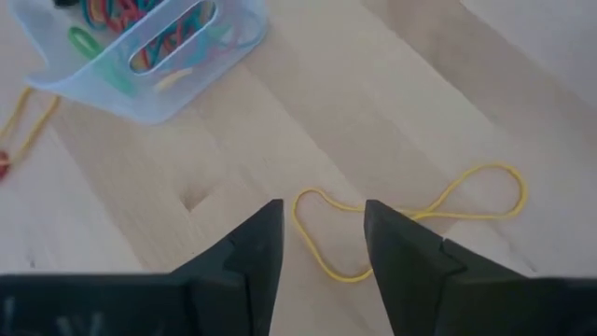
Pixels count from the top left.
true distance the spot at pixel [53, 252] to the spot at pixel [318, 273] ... 187 millimeters.
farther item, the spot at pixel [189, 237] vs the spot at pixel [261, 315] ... The spot at pixel [189, 237].
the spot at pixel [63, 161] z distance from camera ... 225 millimeters.
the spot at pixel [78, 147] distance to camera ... 226 millimeters.
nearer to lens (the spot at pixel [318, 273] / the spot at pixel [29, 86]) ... The spot at pixel [318, 273].
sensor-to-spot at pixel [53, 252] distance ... 212 millimeters.
